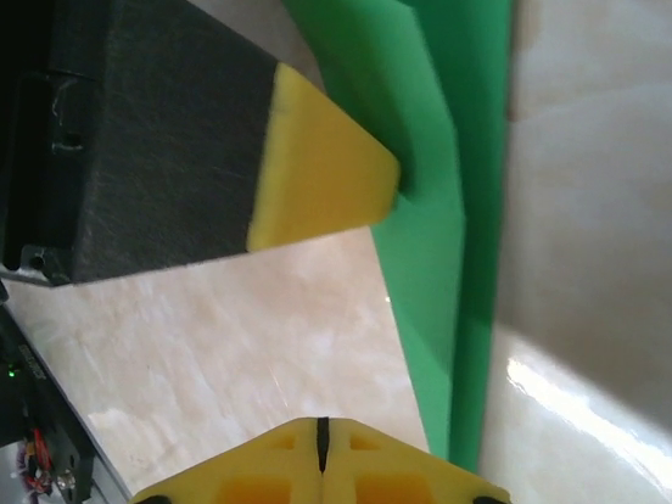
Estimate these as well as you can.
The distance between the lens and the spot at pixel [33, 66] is 0.09 m.
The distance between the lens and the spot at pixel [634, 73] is 0.09 m.
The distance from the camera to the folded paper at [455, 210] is 0.11 m.
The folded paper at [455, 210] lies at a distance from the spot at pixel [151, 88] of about 0.07 m.
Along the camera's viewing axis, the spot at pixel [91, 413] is 0.30 m out.
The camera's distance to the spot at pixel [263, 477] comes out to 0.07 m.
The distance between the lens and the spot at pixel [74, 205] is 0.09 m.
